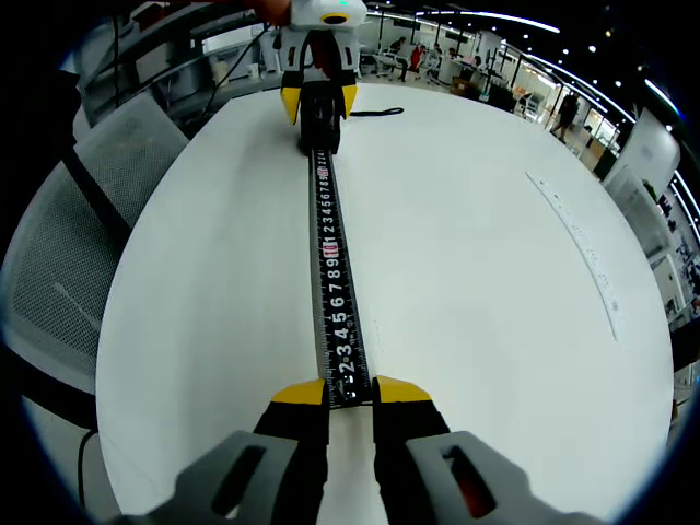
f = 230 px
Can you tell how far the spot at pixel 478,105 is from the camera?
I'd estimate 497 mm.
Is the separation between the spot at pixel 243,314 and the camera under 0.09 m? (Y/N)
N.
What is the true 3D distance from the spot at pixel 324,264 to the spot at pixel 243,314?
approx 68 mm
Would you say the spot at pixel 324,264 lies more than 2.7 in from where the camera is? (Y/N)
Y.
